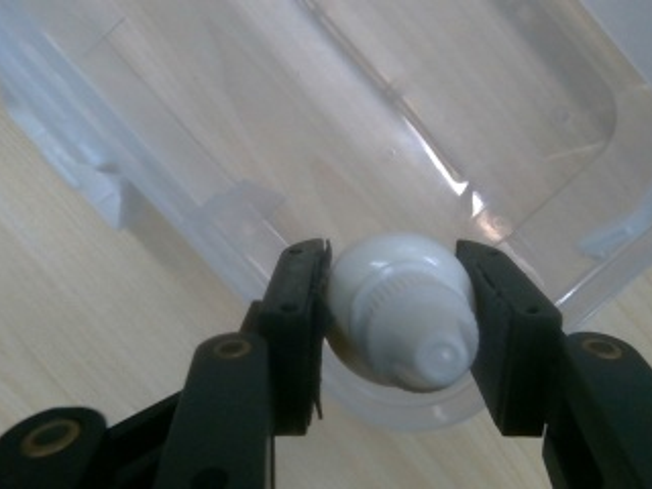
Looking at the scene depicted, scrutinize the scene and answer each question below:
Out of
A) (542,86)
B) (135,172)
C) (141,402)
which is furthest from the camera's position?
(141,402)

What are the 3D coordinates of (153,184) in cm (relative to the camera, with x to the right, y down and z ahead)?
(-5.2, -1.8, 13.7)

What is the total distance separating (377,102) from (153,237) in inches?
5.29

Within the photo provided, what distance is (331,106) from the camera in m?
0.224

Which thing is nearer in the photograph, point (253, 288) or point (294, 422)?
point (294, 422)

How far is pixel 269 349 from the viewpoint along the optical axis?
0.075 m

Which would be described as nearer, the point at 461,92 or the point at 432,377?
the point at 432,377

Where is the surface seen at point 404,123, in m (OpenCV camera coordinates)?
(0.040, -0.062, 0.223)

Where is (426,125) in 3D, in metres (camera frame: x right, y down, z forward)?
(0.051, -0.061, 0.223)

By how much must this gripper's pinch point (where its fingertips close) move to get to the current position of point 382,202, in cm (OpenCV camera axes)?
(1.5, -2.8, 11.5)

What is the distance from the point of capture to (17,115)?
179 millimetres

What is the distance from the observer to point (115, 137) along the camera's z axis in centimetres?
13.4

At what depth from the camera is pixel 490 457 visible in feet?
0.768

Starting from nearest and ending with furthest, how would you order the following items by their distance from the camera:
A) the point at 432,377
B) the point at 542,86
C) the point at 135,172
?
the point at 432,377 < the point at 135,172 < the point at 542,86

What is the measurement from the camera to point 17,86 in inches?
5.19

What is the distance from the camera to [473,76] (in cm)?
22.0

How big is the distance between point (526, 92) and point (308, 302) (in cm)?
19.5

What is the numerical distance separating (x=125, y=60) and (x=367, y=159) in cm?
13.3

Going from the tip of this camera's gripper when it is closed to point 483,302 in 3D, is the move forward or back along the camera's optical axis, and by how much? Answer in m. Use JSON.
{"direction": "back", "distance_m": 0.027}

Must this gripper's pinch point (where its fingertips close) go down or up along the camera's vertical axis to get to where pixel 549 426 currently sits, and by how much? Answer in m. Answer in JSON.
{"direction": "down", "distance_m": 0.024}

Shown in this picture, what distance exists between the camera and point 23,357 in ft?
0.794

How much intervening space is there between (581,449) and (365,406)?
0.182 m

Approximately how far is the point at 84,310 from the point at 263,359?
20.8cm

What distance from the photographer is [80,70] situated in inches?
9.05

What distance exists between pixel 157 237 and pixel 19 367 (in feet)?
0.339

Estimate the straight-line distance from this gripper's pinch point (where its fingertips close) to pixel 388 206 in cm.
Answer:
11.9
